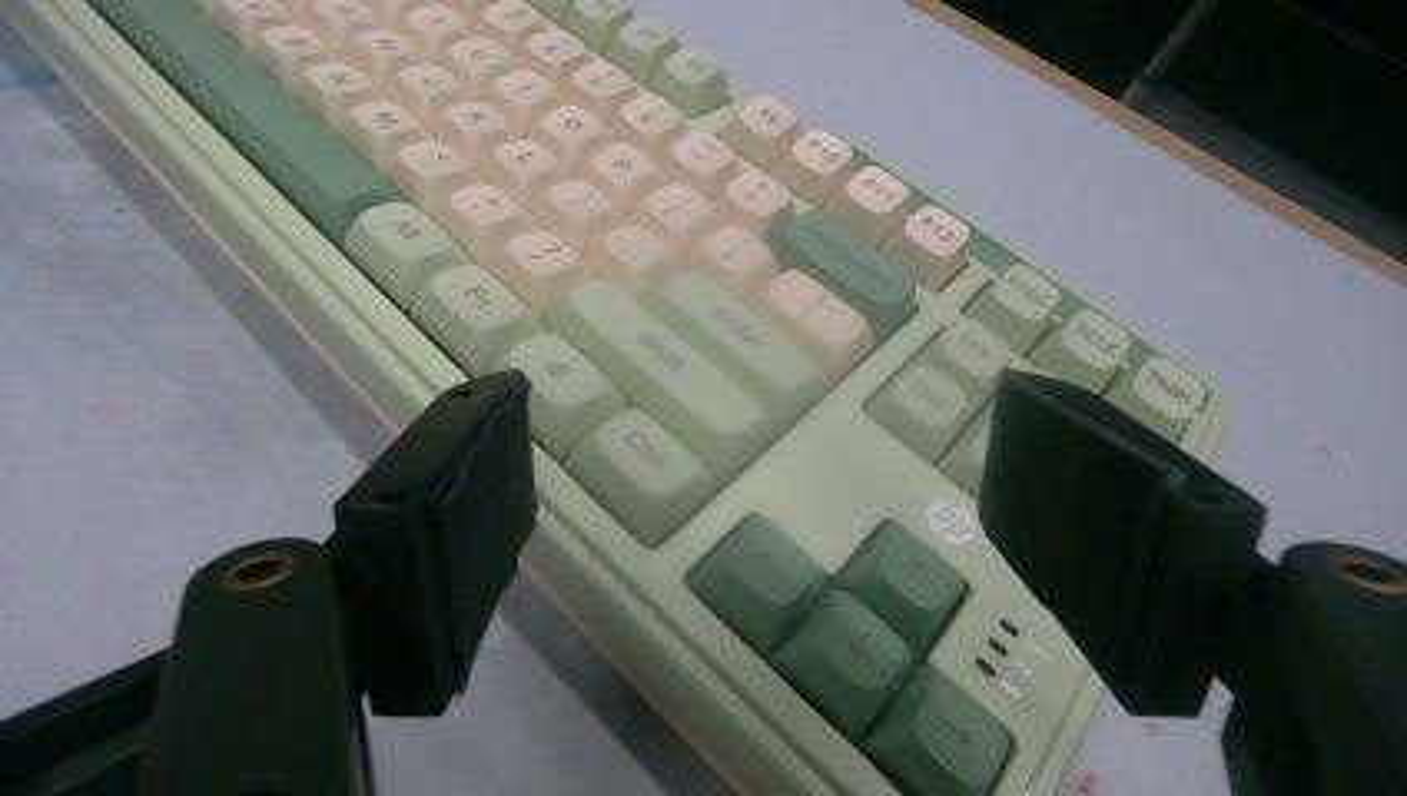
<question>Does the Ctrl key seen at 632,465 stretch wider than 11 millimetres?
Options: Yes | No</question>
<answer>Yes</answer>
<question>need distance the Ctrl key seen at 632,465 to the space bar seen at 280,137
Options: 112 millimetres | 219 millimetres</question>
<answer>112 millimetres</answer>
